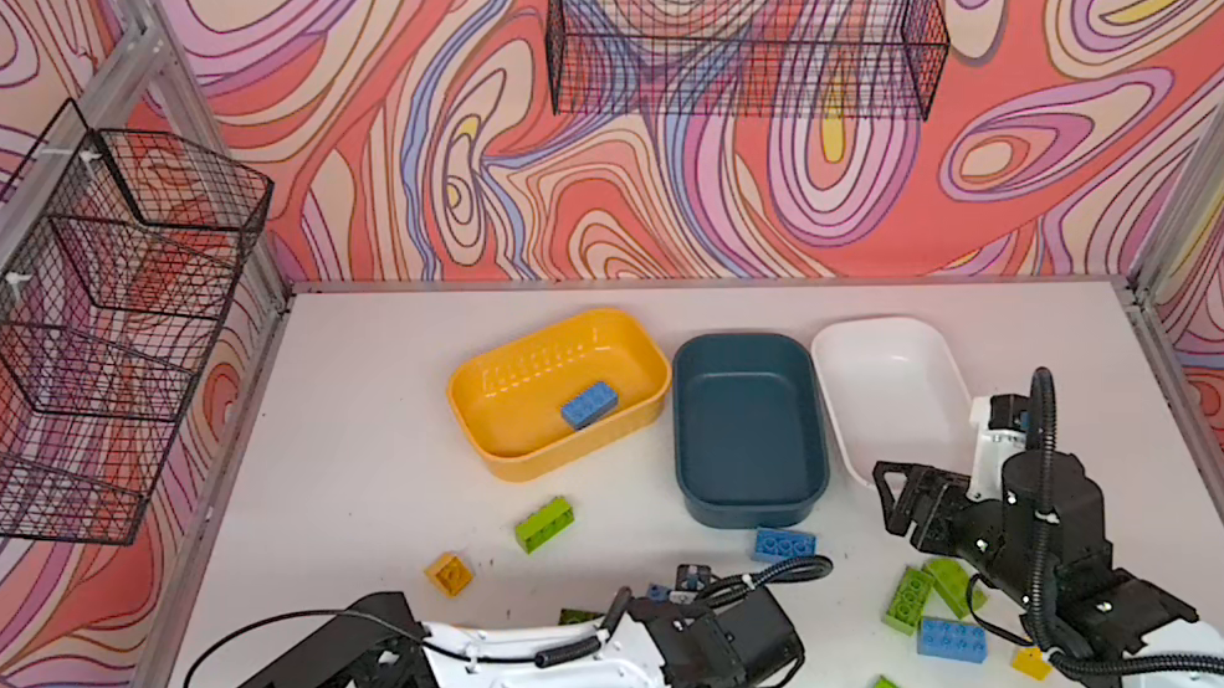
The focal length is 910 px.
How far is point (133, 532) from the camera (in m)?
0.690
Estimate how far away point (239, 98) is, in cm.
104.9
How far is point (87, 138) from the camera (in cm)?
82.9
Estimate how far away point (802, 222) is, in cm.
122.2
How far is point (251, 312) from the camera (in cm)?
123.9
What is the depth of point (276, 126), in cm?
108.7
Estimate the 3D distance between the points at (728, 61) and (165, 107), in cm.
63.9
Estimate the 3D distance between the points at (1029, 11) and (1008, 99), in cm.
10.7
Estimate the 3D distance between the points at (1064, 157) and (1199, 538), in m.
0.487
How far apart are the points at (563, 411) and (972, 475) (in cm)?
50.7
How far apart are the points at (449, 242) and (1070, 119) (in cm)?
80.9
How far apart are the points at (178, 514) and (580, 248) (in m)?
0.587
